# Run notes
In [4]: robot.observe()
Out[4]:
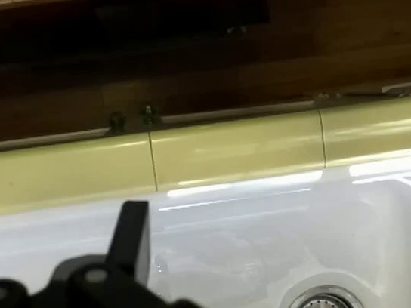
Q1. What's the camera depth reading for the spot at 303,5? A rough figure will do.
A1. 1.3 metres.

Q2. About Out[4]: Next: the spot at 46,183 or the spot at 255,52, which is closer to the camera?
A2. The spot at 46,183.

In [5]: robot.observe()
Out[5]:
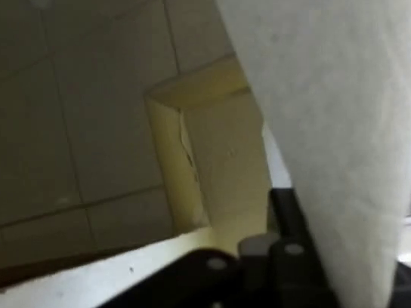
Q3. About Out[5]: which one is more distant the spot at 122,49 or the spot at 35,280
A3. The spot at 122,49.

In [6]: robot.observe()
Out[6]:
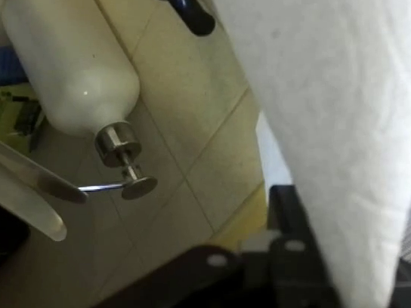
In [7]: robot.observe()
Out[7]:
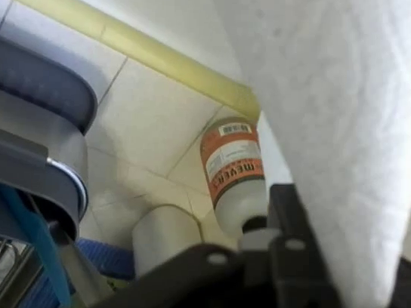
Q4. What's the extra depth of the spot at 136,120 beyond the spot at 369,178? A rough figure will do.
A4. 0.4 metres.

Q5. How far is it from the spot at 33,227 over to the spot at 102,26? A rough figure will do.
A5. 0.2 metres.

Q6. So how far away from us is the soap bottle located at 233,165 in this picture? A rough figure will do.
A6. 0.5 metres.

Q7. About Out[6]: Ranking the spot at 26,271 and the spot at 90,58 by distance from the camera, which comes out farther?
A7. The spot at 26,271.

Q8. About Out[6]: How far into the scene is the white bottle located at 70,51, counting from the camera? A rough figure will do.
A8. 0.4 metres.

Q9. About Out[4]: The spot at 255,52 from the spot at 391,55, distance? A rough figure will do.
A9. 0.3 metres.

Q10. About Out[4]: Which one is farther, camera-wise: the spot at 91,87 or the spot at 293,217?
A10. The spot at 91,87.

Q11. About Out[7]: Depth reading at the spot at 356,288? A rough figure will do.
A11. 0.1 metres.

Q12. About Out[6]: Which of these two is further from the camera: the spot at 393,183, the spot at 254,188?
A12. The spot at 254,188.

